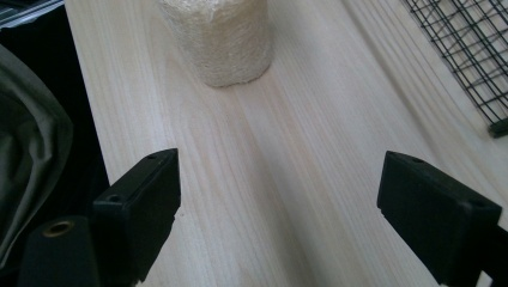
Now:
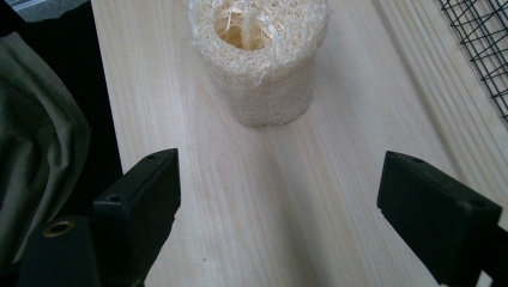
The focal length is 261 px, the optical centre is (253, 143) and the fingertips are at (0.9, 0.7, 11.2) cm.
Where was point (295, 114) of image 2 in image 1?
[258, 71]
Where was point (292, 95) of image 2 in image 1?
[250, 46]
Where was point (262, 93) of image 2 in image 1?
[220, 40]
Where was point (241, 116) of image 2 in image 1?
[207, 75]
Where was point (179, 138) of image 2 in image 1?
[152, 105]
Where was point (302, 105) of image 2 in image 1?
[264, 62]
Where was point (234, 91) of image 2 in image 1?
[193, 39]
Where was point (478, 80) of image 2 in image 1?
[420, 28]
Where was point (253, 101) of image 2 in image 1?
[213, 50]
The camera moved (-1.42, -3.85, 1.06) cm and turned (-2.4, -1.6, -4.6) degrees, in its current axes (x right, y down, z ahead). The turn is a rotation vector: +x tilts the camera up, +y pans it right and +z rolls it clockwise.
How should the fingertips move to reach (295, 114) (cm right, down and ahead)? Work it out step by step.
In image 1: (258, 71)
Lens distortion: small
Corrected for the turn = (258, 71) rotated by (2.4, 1.6, 4.6) degrees = (272, 60)
Disparity in y = 60 - 114 = -54 px
Pixels from centre = 60 - 143 = -83 px
Depth = (focal length * move down - pixels from centre * move ahead) / disparity = (261 * (-3.85) - (-83) * 1.06) / (-54) = (-1004.85 - (-87.98)) / (-54) = -916.87 / (-54) = 17.0 cm
Right of the camera = (x - centre x) * depth / focal length = (295 - 253) * 17.0 / 261 = 2.7 cm
Down from the camera = (y - centre y) * depth / focal length = (114 - 143) * 17.0 / 261 = -1.9 cm
From the fingertips = (right, down, depth) - fingertips = (2.7, -1.9, 17.0) - (0.9, 0.7, 11.2) = (1.8, -2.6, 5.8) cm
Would the fingertips close on that exact spot? no
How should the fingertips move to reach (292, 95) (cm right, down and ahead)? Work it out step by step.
In image 1: (250, 46)
Lens distortion: small
Corrected for the turn = (250, 46) rotated by (2.4, 1.6, 4.6) degrees = (266, 34)
Disparity in y = 34 - 95 = -61 px
Pixels from centre = 34 - 143 = -109 px
Depth = (focal length * move down - pixels from centre * move ahead) / disparity = (261 * (-3.85) - (-109) * 1.06) / (-61) = (-1004.85 - (-115.54)) / (-61) = -889.31 / (-61) = 14.6 cm
Right of the camera = (x - centre x) * depth / focal length = (292 - 253) * 14.6 / 261 = 2.2 cm
Down from the camera = (y - centre y) * depth / focal length = (95 - 143) * 14.6 / 261 = -2.7 cm
From the fingertips = (right, down, depth) - fingertips = (2.2, -2.7, 14.6) - (0.9, 0.7, 11.2) = (1.3, -3.4, 3.4) cm
Would the fingertips close on that exact spot? no
